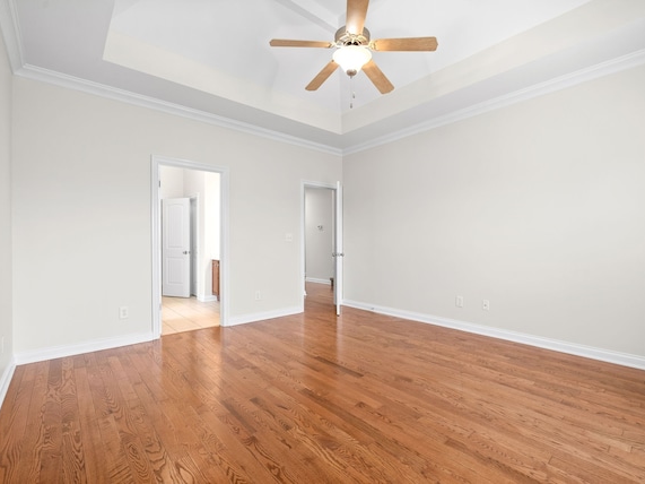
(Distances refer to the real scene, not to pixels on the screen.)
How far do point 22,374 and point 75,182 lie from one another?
1832mm

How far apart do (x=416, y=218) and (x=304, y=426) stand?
3.40 meters

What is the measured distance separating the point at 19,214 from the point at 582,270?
5492 mm

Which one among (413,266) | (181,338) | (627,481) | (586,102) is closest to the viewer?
(627,481)

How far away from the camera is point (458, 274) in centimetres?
419

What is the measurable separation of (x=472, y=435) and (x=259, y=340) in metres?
2.47

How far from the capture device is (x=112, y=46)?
9.90 feet

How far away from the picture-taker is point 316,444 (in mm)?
1857

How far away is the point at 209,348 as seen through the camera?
3502 millimetres

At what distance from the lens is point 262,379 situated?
8.95 ft

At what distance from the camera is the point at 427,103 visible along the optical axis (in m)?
3.87

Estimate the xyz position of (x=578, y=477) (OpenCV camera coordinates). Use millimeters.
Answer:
(1287, 1180, 1582)

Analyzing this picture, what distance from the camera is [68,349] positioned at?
129 inches

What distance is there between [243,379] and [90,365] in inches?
60.1

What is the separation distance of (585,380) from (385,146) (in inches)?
150

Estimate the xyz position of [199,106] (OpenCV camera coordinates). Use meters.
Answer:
(-1.52, -1.67, 3.98)

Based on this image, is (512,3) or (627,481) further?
(512,3)

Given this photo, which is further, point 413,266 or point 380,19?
point 413,266

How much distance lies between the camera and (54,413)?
223cm

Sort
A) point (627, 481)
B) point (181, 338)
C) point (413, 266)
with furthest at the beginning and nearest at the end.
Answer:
point (413, 266) → point (181, 338) → point (627, 481)

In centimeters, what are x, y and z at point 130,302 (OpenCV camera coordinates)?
(-217, 68, 366)

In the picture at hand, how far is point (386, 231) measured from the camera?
16.7 feet
